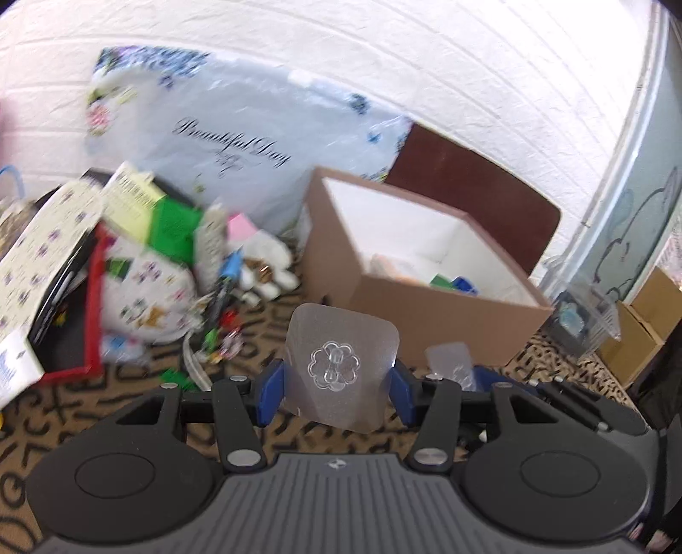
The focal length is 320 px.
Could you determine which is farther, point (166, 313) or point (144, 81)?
point (144, 81)

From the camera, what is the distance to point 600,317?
1.398ft

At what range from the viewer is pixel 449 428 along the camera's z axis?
0.070 m

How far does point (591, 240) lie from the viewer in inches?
28.59

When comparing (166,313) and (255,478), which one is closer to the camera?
(255,478)

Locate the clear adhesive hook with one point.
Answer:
(341, 369)

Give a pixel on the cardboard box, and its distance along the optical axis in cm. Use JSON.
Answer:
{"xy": [426, 318], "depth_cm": 29.1}

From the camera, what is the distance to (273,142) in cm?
39.9

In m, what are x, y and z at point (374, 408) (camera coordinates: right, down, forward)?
(0.017, 0.052, 0.131)

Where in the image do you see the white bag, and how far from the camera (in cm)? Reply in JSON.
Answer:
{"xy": [239, 141], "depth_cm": 38.8}

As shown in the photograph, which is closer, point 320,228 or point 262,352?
point 262,352

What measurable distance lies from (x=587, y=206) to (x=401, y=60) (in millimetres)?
716

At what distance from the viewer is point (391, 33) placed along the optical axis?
1.164 feet

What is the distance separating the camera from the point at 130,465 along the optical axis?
4.9 cm

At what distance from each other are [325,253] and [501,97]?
1.536 ft

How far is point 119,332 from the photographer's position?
20.9 centimetres

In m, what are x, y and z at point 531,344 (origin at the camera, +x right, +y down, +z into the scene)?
(0.349, 0.100, 0.484)

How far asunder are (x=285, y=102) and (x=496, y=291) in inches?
16.44

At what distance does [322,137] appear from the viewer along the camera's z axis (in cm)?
41.2

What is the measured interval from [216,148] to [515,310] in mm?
434
